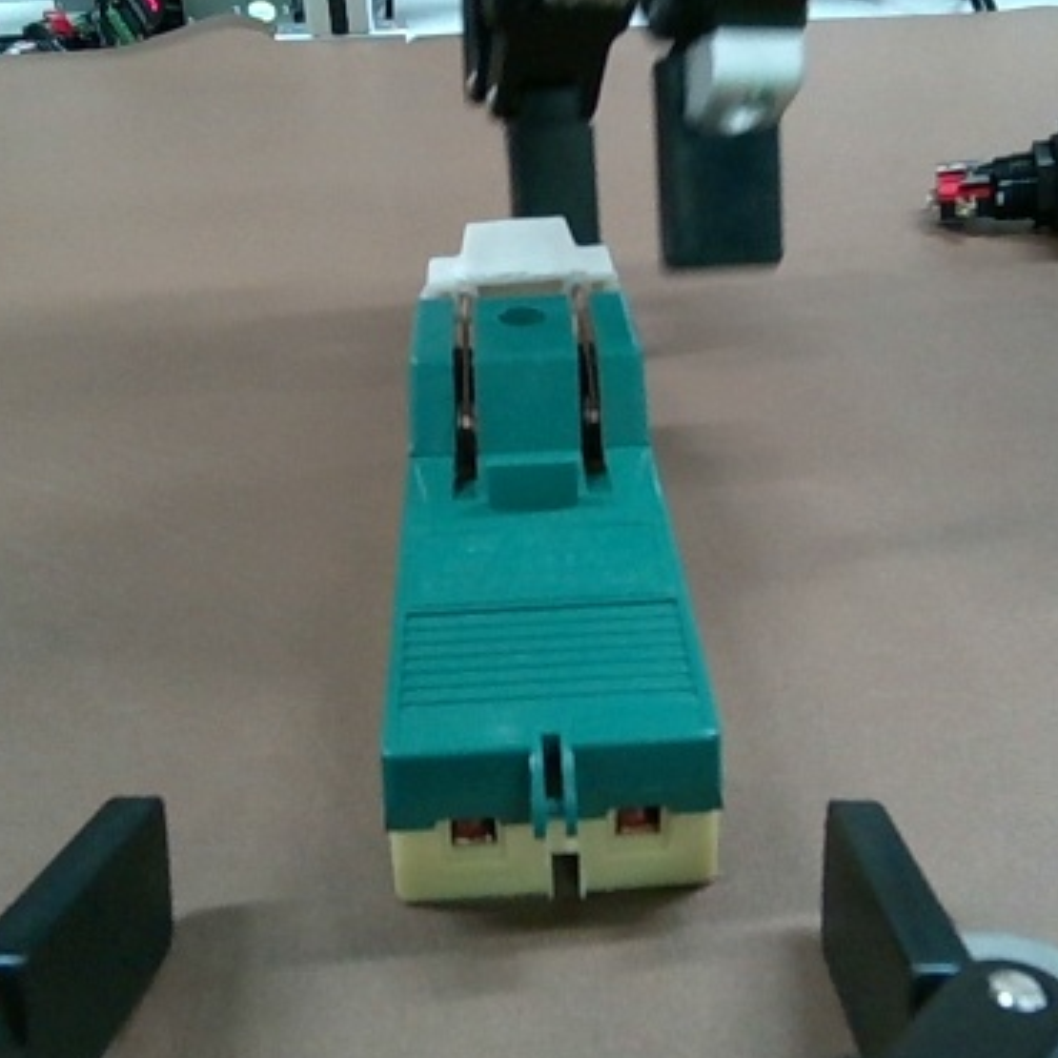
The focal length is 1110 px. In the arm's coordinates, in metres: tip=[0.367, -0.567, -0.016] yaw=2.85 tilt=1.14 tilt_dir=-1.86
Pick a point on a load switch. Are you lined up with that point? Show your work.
Load switch: at (541, 610)
Going straight down, the gripper lands at: (494, 866)
Error right in the image ≈ 0.008 m
Error up in the image ≈ 0.014 m
Image right, in the arm's axes = (cos(yaw), sin(yaw)) = (cos(2.85), sin(2.85)) = (-0.958, 0.287)
Image up, in the arm's axes = (-sin(yaw), cos(yaw)) = (-0.287, -0.958)
Move = error right · image right + error up · image up = 0.008 · (-0.958, 0.287) + 0.014 · (-0.287, -0.958) = (-0.012, -0.011) m
Target = tip + move = (0.367, -0.567) + (-0.012, -0.011) = (0.355, -0.578) m
Length of the move = √((-0.012)² + (-0.011)²) = 0.016 m
Lined up (within 0.02 m)? 0.016 < 0.02, so yes
